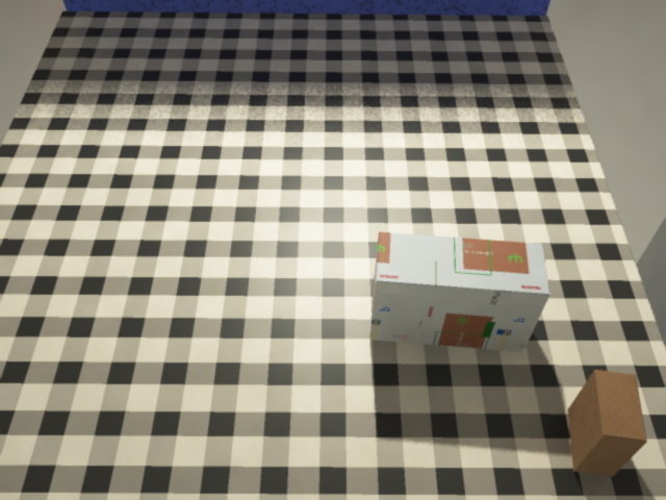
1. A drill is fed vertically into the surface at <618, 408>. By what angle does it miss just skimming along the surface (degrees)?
~90°
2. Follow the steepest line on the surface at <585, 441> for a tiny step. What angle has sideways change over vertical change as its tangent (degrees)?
~0°
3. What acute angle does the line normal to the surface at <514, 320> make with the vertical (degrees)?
~90°
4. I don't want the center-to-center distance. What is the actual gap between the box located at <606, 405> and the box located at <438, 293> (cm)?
~5.7 cm
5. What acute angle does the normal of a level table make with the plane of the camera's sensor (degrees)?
~52°
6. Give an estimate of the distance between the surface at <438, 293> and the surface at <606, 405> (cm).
~13.8 cm
